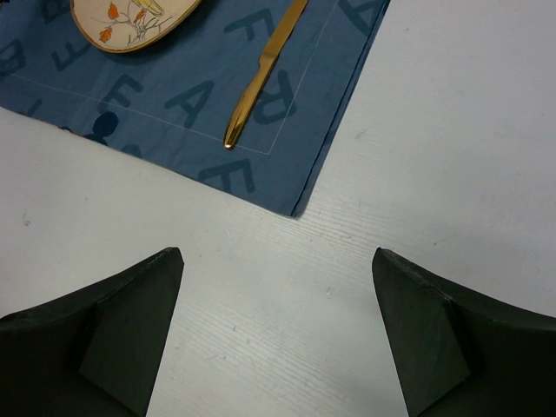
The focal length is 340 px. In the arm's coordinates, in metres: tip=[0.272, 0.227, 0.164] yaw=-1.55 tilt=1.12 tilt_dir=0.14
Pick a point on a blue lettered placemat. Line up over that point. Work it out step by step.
Blue lettered placemat: at (159, 103)
Where the gripper would land: (323, 274)
Gap right in the picture ≈ -0.177 m
Gap up in the picture ≈ 0.193 m
Picture right, in the arm's axes = (cos(yaw), sin(yaw)) = (cos(-1.55), sin(-1.55)) = (0.021, -1.000)
Picture up, in the arm's axes = (-sin(yaw), cos(yaw)) = (1.000, 0.021)
Move = gap right * picture right + gap up * picture up = -0.177 * (0.021, -1.000) + 0.193 * (1.000, 0.021) = (0.189, 0.181) m
New position = tip + move = (0.272, 0.227) + (0.189, 0.181) = (0.461, 0.408) m
Length of the move = sqrt(0.189^2 + 0.181^2) = 0.262 m
Lined up to begin with (within 0.02 m)? 0.262 >= 0.02, so no
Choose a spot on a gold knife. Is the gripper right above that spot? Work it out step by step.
Gold knife: at (284, 29)
Where the gripper would land: (323, 274)
Gap right in the picture ≈ -0.030 m
Gap up in the picture ≈ 0.259 m
Picture right, in the arm's axes = (cos(yaw), sin(yaw)) = (cos(-1.55), sin(-1.55)) = (0.021, -1.000)
Picture up, in the arm's axes = (-sin(yaw), cos(yaw)) = (1.000, 0.021)
Move = gap right * picture right + gap up * picture up = -0.030 * (0.021, -1.000) + 0.259 * (1.000, 0.021) = (0.258, 0.035) m
New position = tip + move = (0.272, 0.227) + (0.258, 0.035) = (0.530, 0.262) m
Length of the move = sqrt(0.258^2 + 0.035^2) = 0.260 m
Lined up (within 0.02 m)? 0.260 >= 0.02, so no
